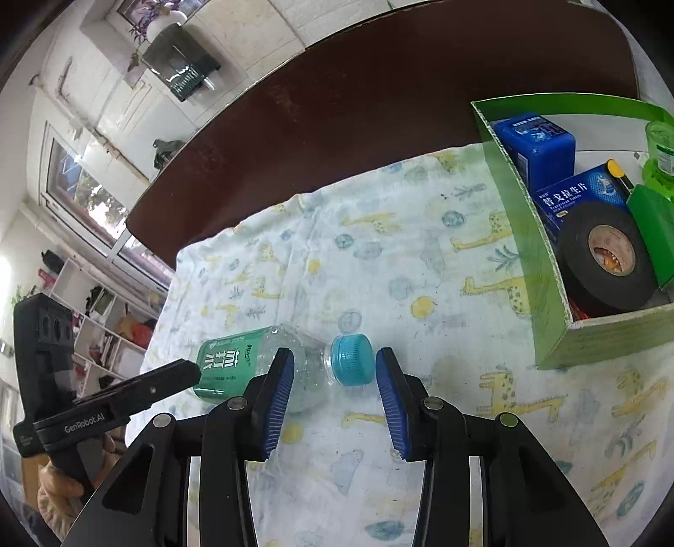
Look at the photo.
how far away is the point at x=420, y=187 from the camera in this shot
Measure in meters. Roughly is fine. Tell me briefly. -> Around 0.23 metres.
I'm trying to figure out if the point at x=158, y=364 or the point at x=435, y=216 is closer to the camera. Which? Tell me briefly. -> That's the point at x=435, y=216.
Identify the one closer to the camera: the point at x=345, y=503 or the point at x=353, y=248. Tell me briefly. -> The point at x=345, y=503 is nearer the lens.
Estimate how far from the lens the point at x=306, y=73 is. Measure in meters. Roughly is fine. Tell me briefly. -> 0.17 metres from the camera.
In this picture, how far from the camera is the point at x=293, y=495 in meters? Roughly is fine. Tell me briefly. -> I'd say 0.14 metres.
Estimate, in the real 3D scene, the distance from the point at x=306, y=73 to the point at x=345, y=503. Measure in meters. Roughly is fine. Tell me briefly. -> 0.33 metres
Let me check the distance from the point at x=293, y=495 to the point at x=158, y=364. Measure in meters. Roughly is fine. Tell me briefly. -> It comes to 0.33 metres.
